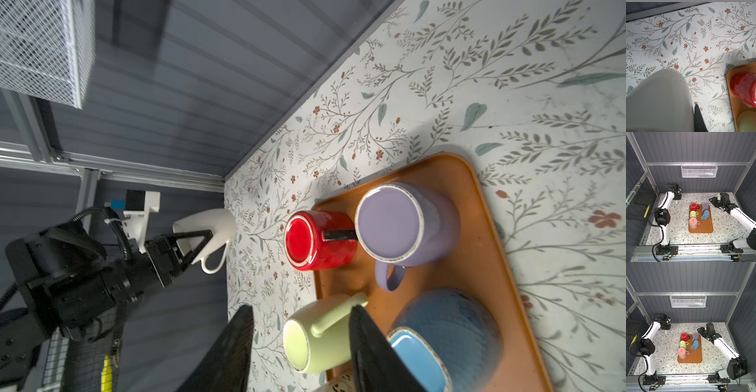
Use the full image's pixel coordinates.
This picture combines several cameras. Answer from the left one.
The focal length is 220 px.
In the comparison of the yellow-green mug near 318,339 and the white mug near 211,225, the gripper's nearest is the yellow-green mug.
